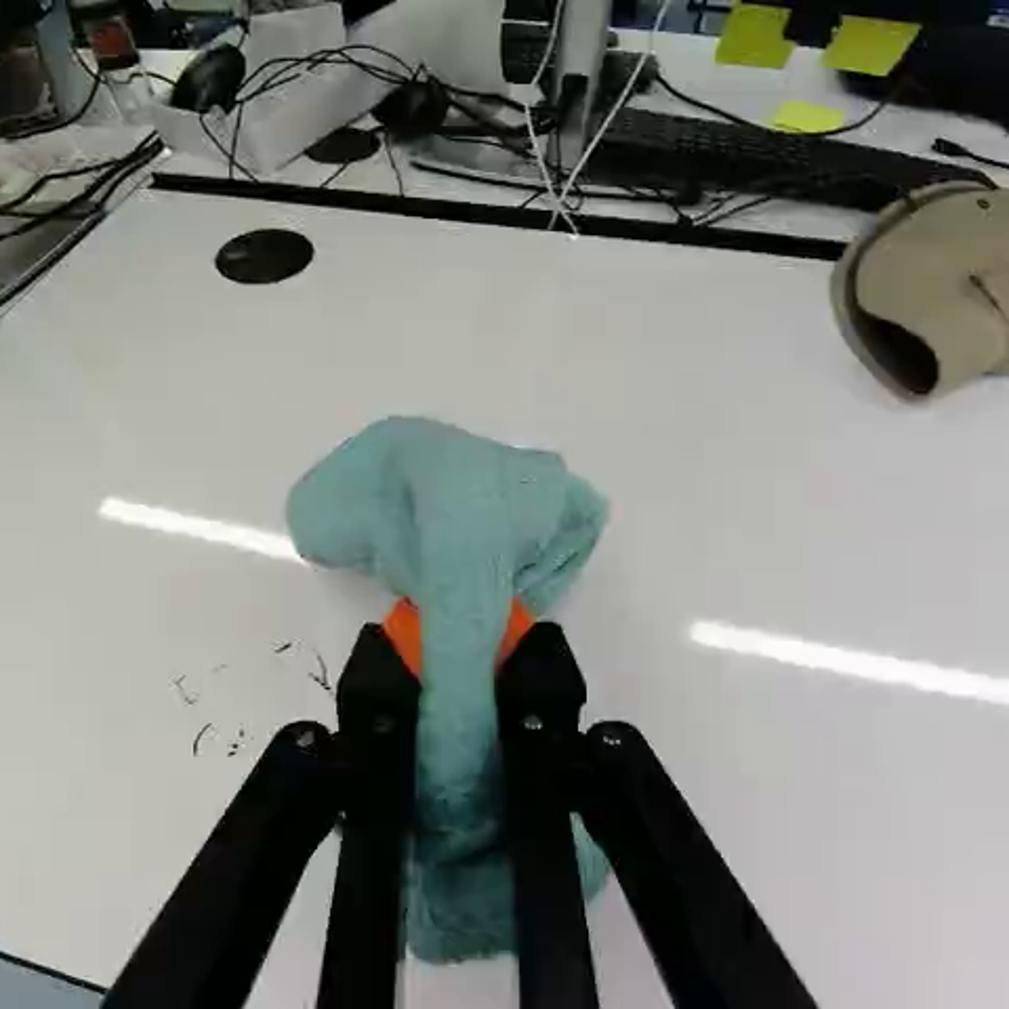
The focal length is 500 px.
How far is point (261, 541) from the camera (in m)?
0.307
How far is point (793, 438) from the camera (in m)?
0.350
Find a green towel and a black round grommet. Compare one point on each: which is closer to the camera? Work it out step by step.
Green towel: at (446, 516), depth: about 14.3 cm
Black round grommet: at (263, 257), depth: about 46.4 cm
Compare the depths: 14.3 < 46.4
Closer to the camera: green towel
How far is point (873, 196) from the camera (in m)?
0.489
